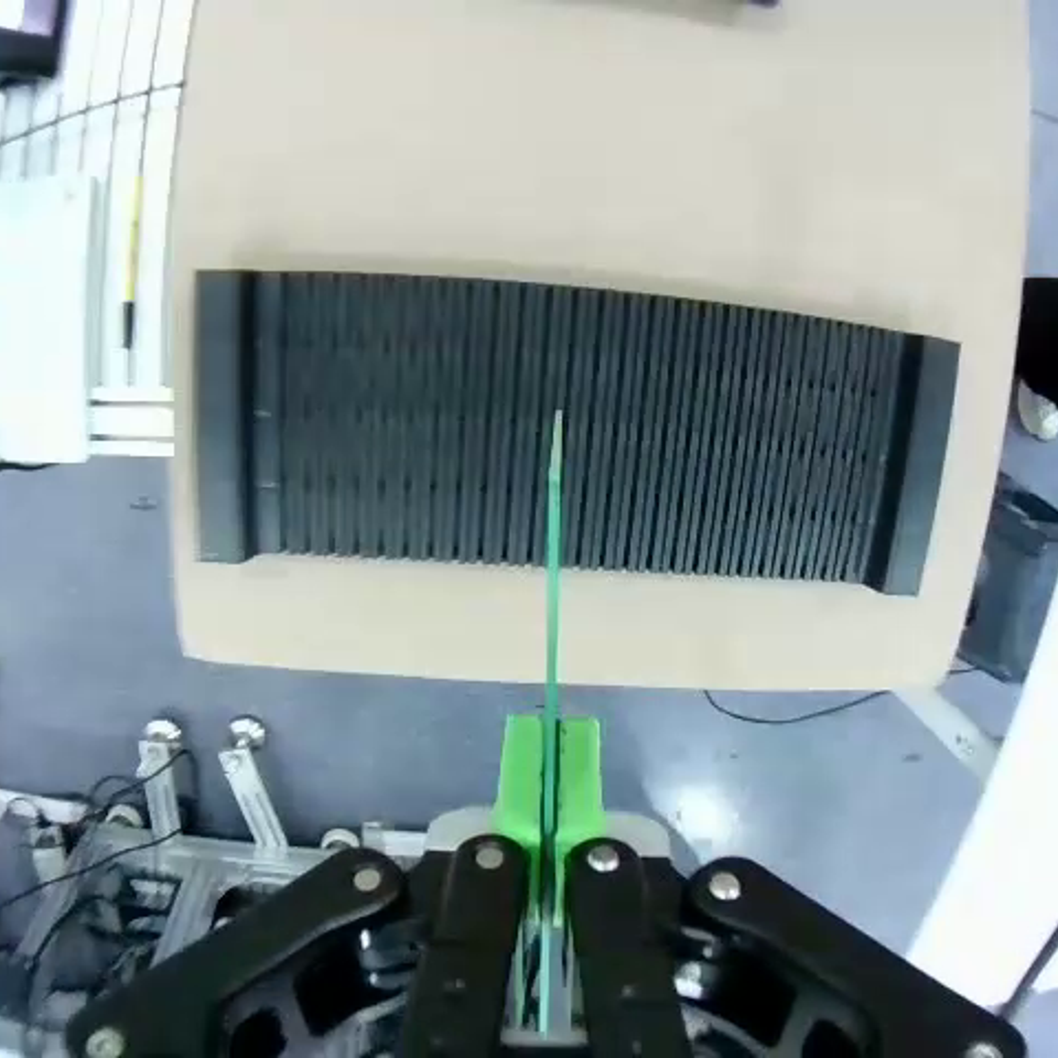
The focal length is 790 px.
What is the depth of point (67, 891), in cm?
122.5
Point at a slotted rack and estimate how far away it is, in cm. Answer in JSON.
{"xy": [580, 430], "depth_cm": 48.4}
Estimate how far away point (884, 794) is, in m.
1.733
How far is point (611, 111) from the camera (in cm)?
44.4
